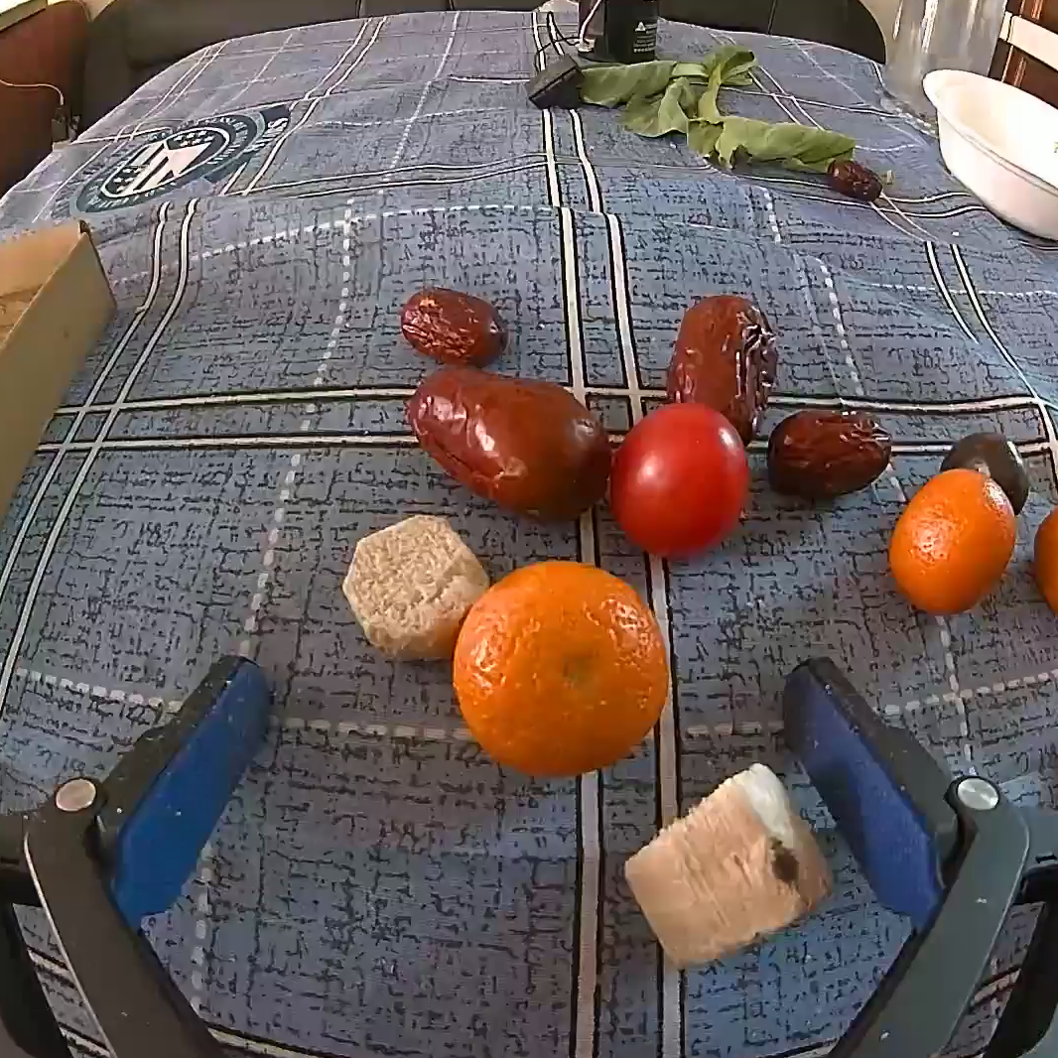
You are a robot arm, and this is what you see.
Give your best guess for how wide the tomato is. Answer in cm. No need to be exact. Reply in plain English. The span of the tomato from edge to edge is 3 cm.
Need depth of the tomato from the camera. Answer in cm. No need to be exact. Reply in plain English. Relative to the camera, the tomato sits at a depth of 11 cm.
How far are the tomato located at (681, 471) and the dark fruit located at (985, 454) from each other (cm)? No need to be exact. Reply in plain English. The estimated distance from the dark fruit located at (985, 454) to the tomato located at (681, 471) is 9 cm.
